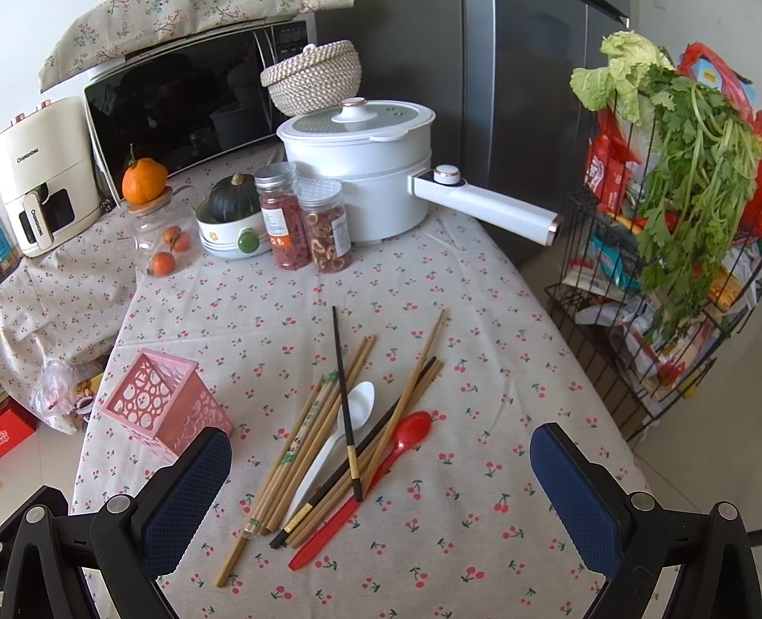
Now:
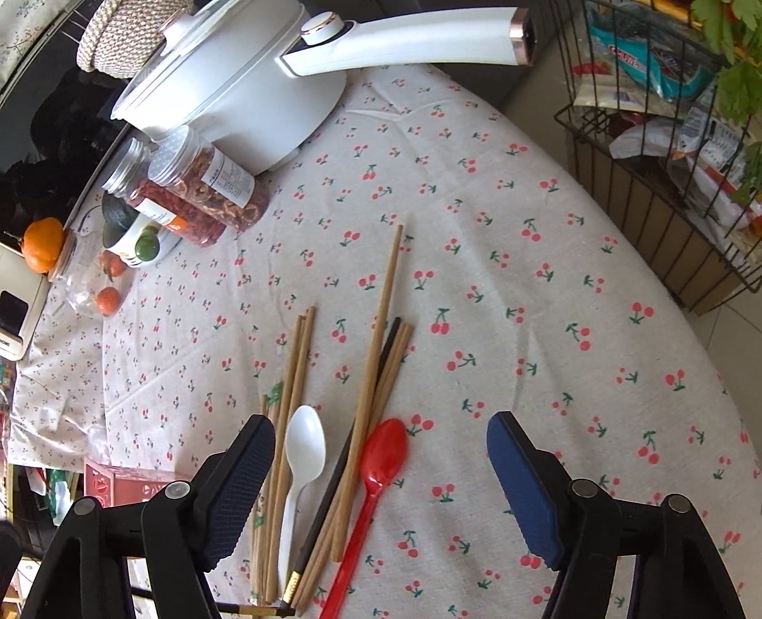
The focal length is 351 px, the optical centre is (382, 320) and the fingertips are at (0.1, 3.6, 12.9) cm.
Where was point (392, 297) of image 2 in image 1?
[432, 346]
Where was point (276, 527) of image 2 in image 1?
[304, 465]
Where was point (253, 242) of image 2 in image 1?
[333, 283]
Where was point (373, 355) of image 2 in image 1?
[415, 372]
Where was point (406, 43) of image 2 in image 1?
[492, 209]
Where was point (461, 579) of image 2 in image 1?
[451, 517]
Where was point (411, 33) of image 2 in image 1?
[496, 205]
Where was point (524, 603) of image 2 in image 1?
[495, 538]
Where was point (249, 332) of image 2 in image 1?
[316, 335]
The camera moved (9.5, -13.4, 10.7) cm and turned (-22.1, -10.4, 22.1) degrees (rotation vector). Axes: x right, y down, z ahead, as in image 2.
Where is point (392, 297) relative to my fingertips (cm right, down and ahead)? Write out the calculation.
In image 1: (432, 346)
Lens distortion: small
Without the rotation = (432, 346) rotated by (22.1, 10.4, -22.1) degrees = (483, 171)
Shift in y = 171 - 297 = -126 px
Pixels from centre = 171 - 320 = -149 px
Depth = (focal length * move down - pixels from centre * move ahead) / shift = (351 * (-13.4) - (-149) * 10.7) / (-126) = (-4703.4 - (-1594.3)) / (-126) = -3109.1 / (-126) = 24.7 cm
Right of the camera = (x - centre x) * depth / focal length = (392 - 382) * 24.7 / 351 = 0.7 cm
Down from the camera = (y - centre y) * depth / focal length = (297 - 320) * 24.7 / 351 = -1.6 cm
From the fingertips = (right, down, depth) - fingertips = (0.7, -1.6, 24.7) - (0.1, 3.6, 12.9) = (0.6, -5.2, 11.8) cm
Between the fingers? no
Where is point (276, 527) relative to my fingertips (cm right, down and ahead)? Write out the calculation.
In image 1: (304, 465)
Lens distortion: too large to triangulate
Estimated depth ≈ 21.8 cm
Right of the camera ≈ -7.8 cm
Down from the camera ≈ 15.3 cm
From the fingertips = (right, down, depth) - fingertips = (-7.8, 15.3, 21.8) - (0.1, 3.6, 12.9) = (-7.9, 11.7, 8.9) cm
Between the fingers? no
